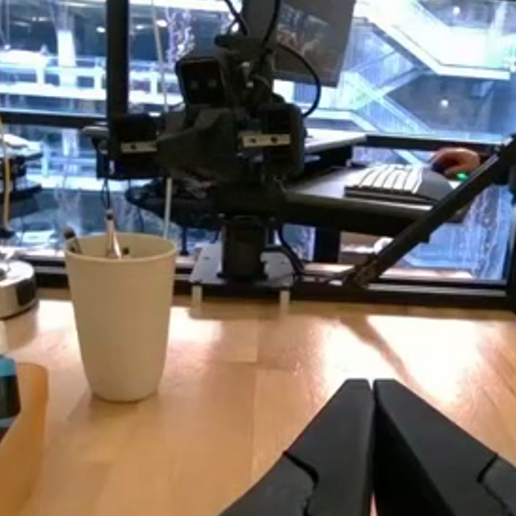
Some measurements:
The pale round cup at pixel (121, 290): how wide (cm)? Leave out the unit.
6.9
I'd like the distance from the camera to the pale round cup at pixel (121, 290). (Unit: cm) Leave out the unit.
45.2
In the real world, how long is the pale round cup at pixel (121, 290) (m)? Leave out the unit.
0.136
